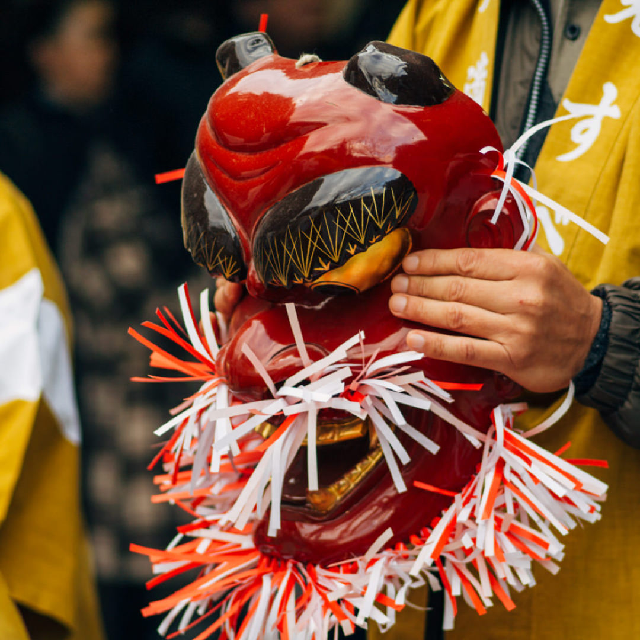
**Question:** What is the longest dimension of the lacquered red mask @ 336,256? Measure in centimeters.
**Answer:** 35.0cm

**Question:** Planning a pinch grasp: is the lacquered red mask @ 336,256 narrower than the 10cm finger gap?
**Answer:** No

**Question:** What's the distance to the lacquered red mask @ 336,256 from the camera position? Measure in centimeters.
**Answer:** 71.6cm

